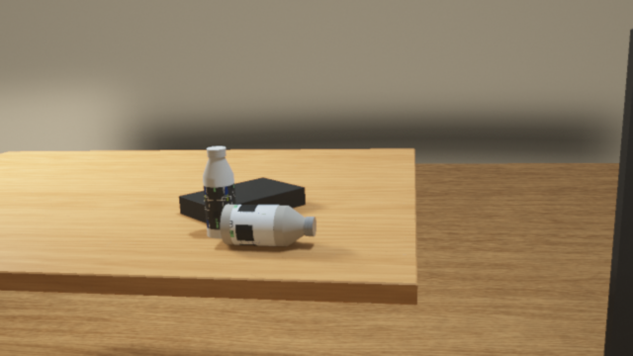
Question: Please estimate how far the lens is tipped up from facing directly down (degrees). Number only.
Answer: 77

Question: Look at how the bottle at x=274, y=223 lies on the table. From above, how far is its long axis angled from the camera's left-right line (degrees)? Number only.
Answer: 11

